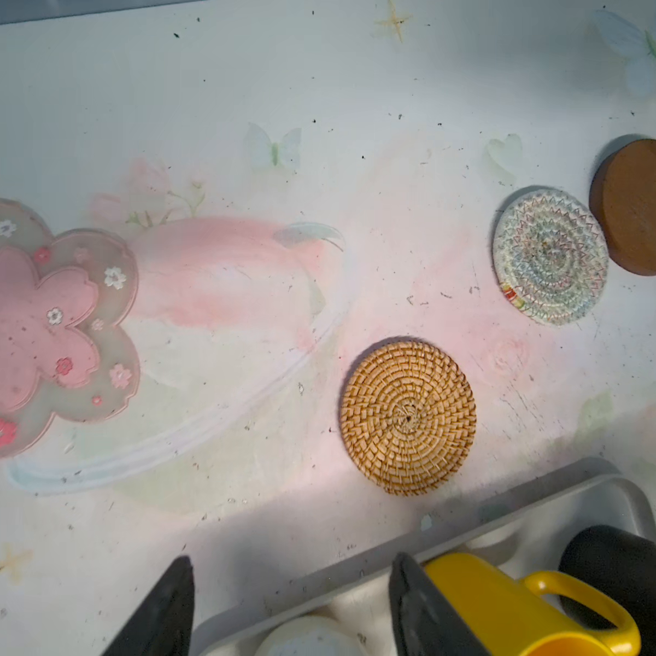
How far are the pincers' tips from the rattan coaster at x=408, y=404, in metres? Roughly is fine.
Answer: 0.20 metres
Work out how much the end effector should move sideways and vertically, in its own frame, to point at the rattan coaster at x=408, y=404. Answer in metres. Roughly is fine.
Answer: 0.09 metres to the right / 0.07 metres down
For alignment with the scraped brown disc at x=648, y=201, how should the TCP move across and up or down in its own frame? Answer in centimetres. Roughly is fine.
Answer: 30 centimetres to the right / 5 centimetres up
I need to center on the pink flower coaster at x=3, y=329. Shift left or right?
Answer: left
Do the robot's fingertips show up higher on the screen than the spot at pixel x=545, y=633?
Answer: yes
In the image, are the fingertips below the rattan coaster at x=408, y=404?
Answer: yes
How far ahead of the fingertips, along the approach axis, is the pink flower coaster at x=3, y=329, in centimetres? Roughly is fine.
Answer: 16 centimetres
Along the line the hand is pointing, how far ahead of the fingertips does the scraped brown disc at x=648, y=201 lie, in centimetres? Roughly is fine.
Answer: 27 centimetres
